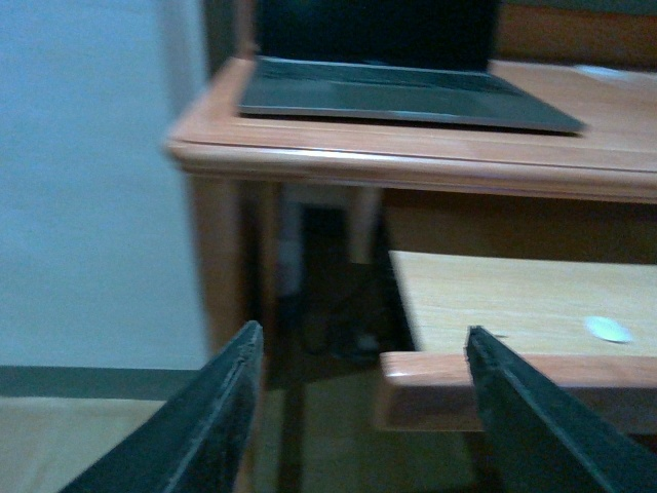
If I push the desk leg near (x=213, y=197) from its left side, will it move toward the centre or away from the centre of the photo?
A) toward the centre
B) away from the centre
A) toward the centre
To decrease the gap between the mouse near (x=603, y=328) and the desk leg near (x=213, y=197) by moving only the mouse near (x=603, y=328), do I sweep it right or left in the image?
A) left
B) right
A) left
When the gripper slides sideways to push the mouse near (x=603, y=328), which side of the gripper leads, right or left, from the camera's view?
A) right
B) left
A) right
